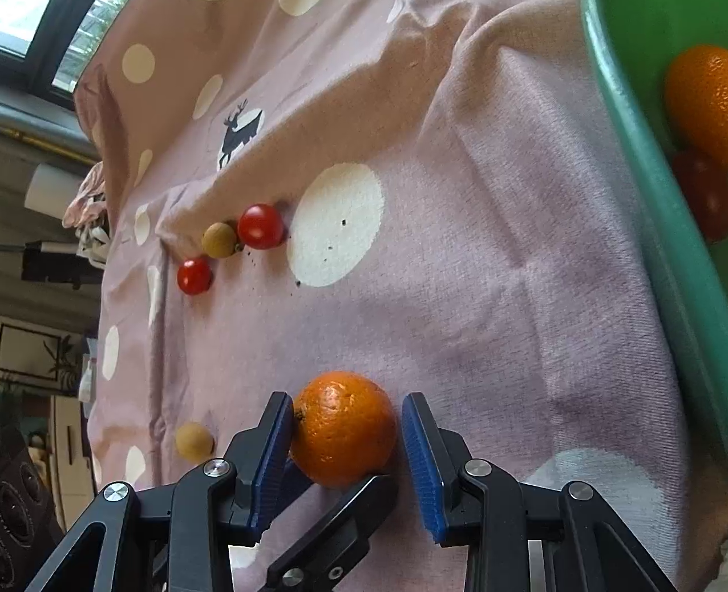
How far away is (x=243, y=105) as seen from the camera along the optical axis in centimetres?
29.1

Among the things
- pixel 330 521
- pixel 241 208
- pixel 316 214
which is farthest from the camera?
pixel 241 208

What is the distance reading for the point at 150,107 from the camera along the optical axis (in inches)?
16.46

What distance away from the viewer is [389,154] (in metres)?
0.168

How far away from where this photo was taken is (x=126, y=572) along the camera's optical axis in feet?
0.129

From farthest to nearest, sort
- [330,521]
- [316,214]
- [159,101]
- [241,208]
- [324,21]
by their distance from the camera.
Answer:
1. [159,101]
2. [324,21]
3. [241,208]
4. [316,214]
5. [330,521]

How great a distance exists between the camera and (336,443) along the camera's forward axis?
10.5 centimetres

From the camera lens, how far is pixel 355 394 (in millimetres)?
113

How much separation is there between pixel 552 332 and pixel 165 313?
0.823 feet

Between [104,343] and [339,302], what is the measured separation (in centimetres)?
42.2

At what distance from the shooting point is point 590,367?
2.97 inches

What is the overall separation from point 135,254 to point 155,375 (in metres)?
0.238

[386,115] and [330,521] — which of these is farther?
[386,115]

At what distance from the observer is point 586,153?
8.0 centimetres

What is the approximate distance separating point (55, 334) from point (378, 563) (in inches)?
96.63

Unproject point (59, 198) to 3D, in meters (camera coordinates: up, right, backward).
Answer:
(0.320, -0.945, -0.763)

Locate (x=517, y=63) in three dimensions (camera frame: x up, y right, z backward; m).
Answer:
(0.086, 0.057, -0.100)

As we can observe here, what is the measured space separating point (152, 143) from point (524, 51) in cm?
55.9

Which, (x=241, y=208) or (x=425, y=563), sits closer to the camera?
(x=425, y=563)

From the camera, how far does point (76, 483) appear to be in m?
1.220

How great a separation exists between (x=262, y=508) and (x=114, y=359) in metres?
0.394

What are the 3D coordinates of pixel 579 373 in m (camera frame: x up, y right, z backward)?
(-0.020, 0.057, -0.078)

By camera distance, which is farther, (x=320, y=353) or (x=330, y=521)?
(x=320, y=353)
